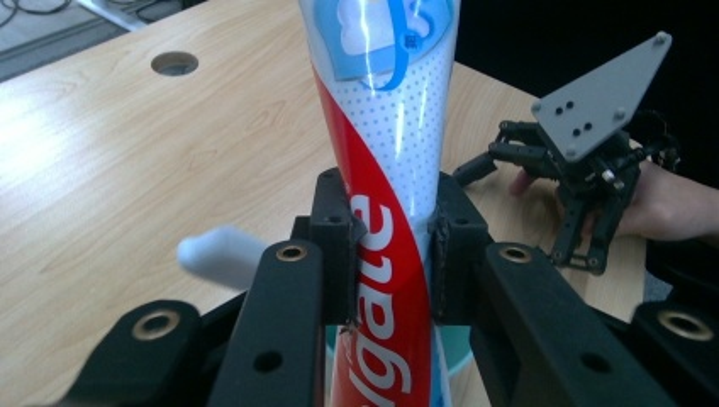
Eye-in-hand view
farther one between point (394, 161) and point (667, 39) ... point (667, 39)
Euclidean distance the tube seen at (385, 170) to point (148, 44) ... 46 cm
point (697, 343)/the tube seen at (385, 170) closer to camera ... point (697, 343)
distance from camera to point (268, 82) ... 42 cm
